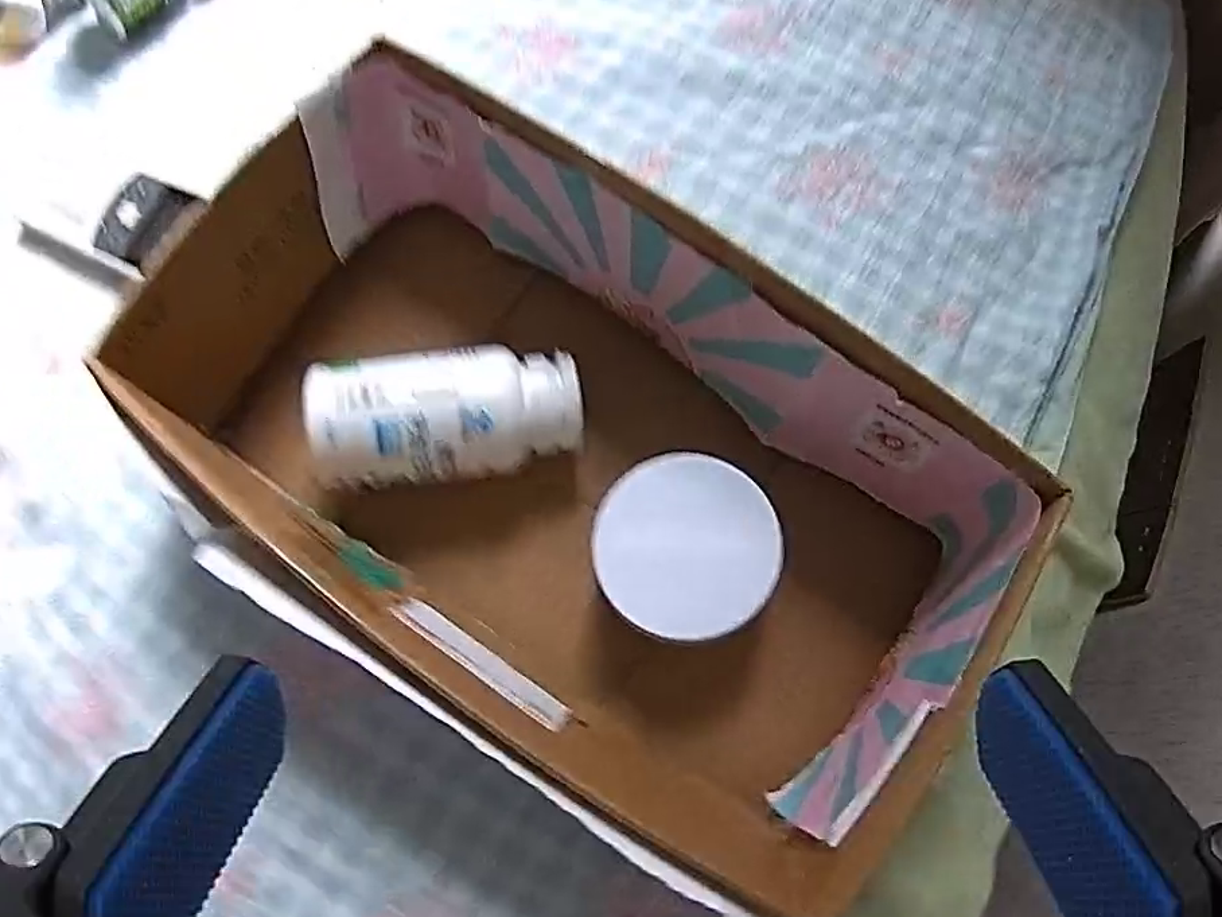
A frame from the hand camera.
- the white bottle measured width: 4.9 cm
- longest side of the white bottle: 10.6 cm
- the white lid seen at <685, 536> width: 6.9 cm
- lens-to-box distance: 37.4 cm
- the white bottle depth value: 30.4 cm
